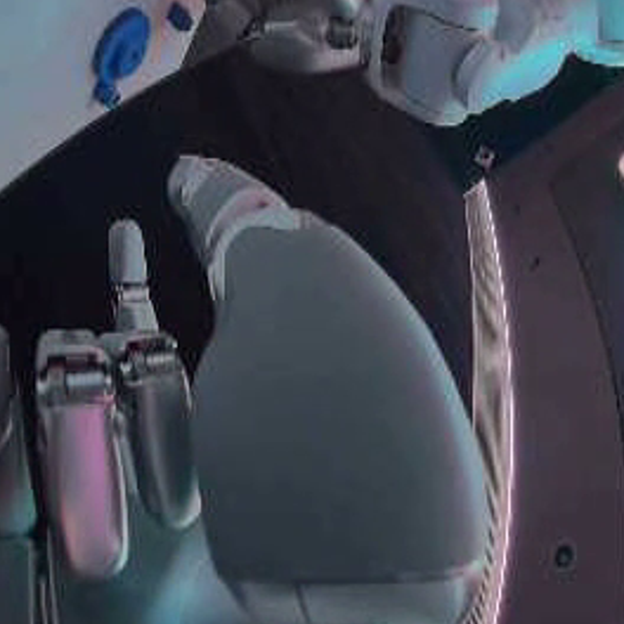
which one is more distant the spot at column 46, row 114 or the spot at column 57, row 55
the spot at column 46, row 114
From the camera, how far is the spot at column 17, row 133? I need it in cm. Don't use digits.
fifteen centimetres
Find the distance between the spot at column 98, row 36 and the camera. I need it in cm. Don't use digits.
seventeen centimetres
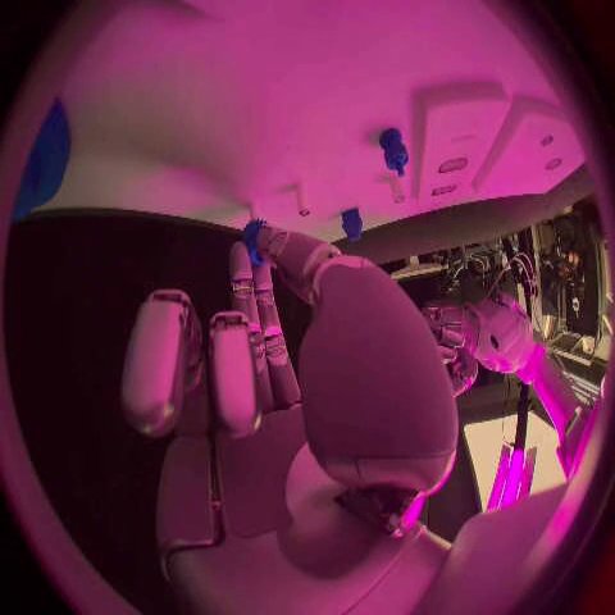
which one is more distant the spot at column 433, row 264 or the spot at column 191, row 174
the spot at column 433, row 264
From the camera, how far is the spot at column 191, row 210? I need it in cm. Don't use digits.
eleven centimetres
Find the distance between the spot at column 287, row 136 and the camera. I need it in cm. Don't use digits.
seven centimetres
